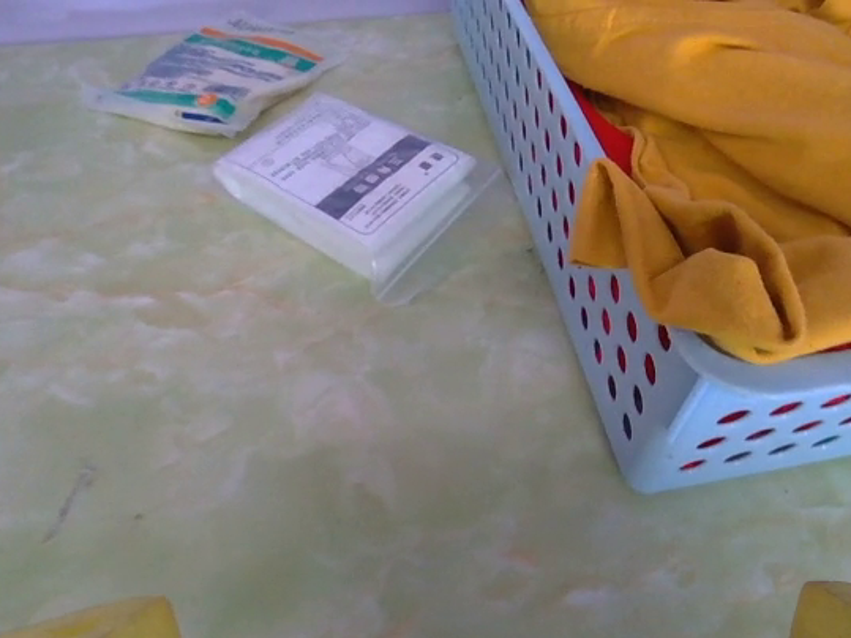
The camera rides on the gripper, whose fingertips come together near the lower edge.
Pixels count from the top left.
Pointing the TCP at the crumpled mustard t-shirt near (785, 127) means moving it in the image up.
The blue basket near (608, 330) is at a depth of 19.2 centimetres.
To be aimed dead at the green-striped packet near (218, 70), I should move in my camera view up.
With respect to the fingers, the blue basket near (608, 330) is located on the right.
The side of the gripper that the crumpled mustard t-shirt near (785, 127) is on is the right.
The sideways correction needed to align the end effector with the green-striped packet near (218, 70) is 13.7 centimetres to the left.
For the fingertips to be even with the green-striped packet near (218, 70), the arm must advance 29.3 centimetres.
